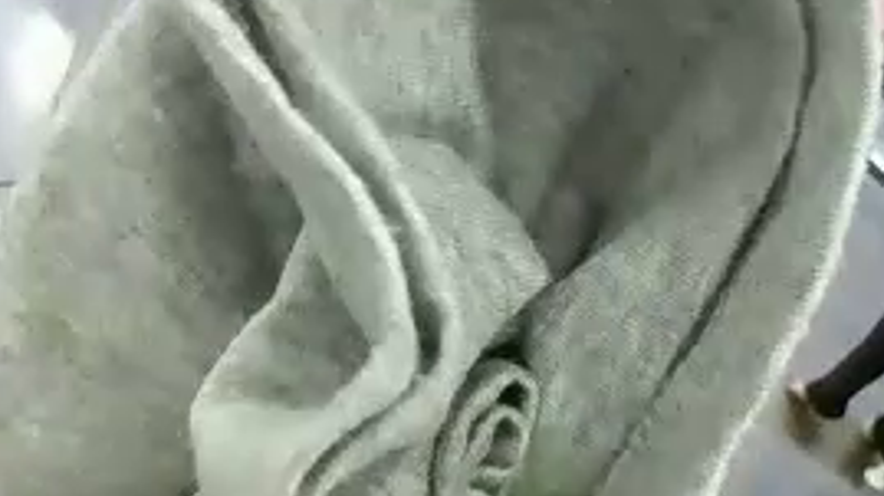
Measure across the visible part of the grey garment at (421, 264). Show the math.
True span ≈ 8.4 cm
Edges: (41, 168), (783, 356)
Span in pixels = √((783 - 41)² + (356 - 168)²) = 765 px
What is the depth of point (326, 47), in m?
0.116
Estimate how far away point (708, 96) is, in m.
0.121
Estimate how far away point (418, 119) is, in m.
0.121
